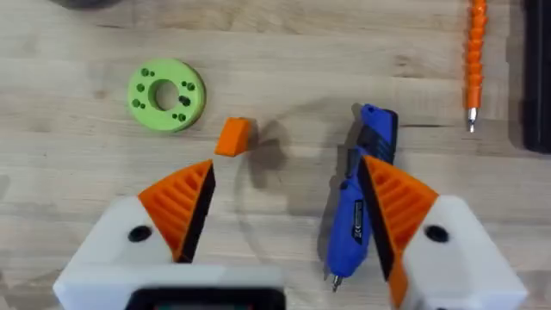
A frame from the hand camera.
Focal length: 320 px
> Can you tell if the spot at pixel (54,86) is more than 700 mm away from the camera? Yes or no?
No
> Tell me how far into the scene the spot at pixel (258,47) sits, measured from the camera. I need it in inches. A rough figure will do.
15 in
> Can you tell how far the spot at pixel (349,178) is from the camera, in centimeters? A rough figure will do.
37 cm
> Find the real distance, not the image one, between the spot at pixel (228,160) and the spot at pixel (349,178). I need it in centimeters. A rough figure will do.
15 cm
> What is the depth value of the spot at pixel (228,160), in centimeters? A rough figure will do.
40 cm
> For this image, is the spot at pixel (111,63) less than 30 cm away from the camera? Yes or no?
No
